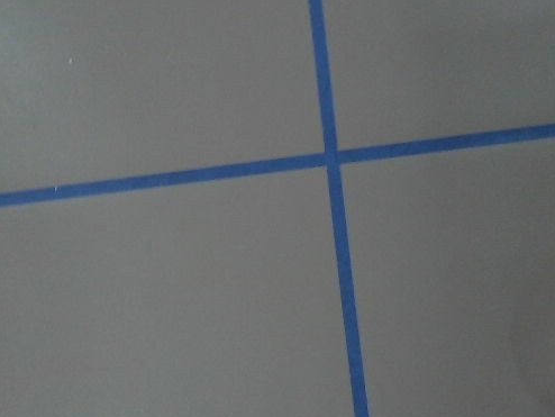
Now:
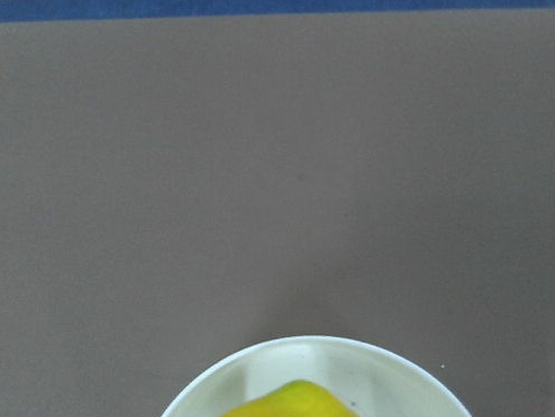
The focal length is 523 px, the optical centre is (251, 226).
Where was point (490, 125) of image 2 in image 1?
out of view
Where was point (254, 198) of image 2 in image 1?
out of view
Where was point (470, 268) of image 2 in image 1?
out of view
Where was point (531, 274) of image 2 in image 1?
out of view
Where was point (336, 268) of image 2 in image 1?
out of view
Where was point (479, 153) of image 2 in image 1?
out of view
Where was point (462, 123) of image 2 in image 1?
out of view
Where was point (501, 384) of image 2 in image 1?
out of view
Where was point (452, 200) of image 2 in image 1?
out of view
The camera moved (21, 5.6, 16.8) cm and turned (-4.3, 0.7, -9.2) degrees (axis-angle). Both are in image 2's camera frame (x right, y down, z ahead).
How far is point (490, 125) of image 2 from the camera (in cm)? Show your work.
In image 1: out of view, so can't triangulate
Depth ~ 20.9 cm
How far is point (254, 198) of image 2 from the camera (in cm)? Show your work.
In image 1: out of view, so can't triangulate
Depth ~ 21.4 cm
